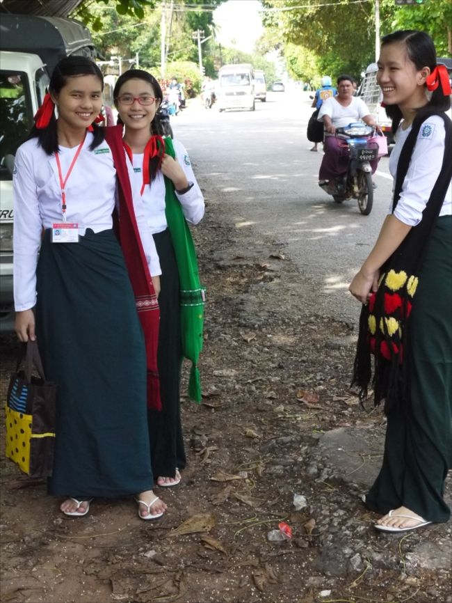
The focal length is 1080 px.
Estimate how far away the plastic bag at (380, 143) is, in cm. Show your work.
Edges: (376, 134), (383, 156)
True span ≈ 26.7 cm
Span in pixels = √((383 − 376)² + (156 − 134)²) = 23 px
Distance = focal length × true span ÷ span in pixels = 1080 × 26.7 ÷ 23 = 1253.7 cm
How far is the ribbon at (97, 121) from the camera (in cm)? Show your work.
Edges: (104, 114), (89, 131)
True span ≈ 7.8 cm
Span in pixels = √((104 − 89)² + (131 − 114)²) = 23 px
Distance = focal length × true span ÷ span in pixels = 1080 × 7.8 ÷ 23 = 366.3 cm
